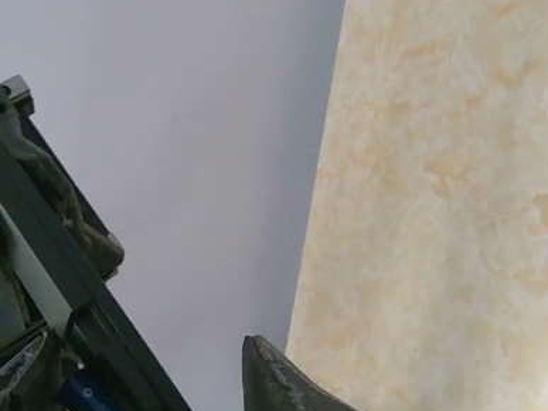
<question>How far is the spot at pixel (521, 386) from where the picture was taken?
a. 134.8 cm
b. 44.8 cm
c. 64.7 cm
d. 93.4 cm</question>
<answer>b.</answer>
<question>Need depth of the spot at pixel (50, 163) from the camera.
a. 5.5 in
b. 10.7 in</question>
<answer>a.</answer>
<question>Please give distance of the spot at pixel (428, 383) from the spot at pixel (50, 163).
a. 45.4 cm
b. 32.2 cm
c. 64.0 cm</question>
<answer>a.</answer>
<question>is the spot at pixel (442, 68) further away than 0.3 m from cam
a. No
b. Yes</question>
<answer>b.</answer>
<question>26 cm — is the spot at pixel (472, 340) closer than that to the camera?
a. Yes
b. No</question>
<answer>b.</answer>
